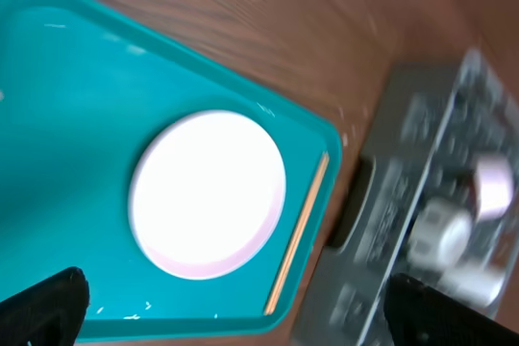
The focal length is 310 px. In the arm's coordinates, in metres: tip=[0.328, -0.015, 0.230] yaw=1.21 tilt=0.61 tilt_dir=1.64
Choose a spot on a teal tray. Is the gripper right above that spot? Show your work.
Teal tray: at (96, 82)
Going straight down, the gripper lands at: (101, 162)
Offset right in the image ≈ 0.002 m
Offset up in the image ≈ 0.072 m
Image right, in the arm's axes = (cos(yaw), sin(yaw)) = (cos(1.21), sin(1.21)) = (0.353, 0.936)
Image up, in the arm's axes = (-sin(yaw), cos(yaw)) = (-0.936, 0.353)
Move = offset right × image right + offset up × image up = 0.002 × (0.353, 0.936) + 0.072 × (-0.936, 0.353) = (-0.067, 0.027) m
Goal = tip + move = (0.328, -0.015) + (-0.067, 0.027) = (0.261, 0.012) m
Distance to move = √((-0.067)² + 0.027²) = 0.072 m
Lined up (within 0.02 m)? 0.072 ≥ 0.02, so no
